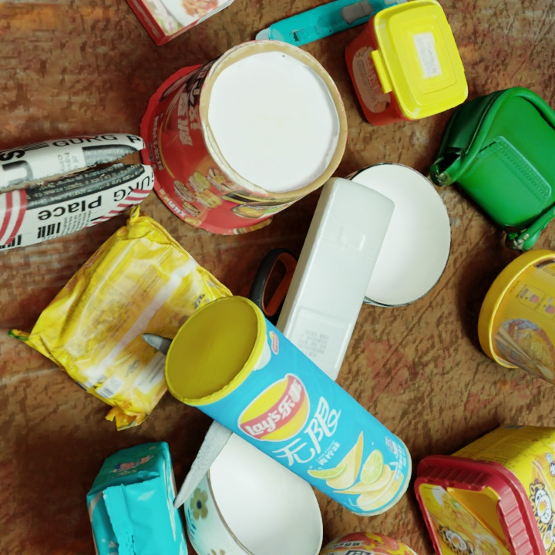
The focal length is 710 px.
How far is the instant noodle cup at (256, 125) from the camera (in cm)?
52.0
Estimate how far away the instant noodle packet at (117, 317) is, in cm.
50.9
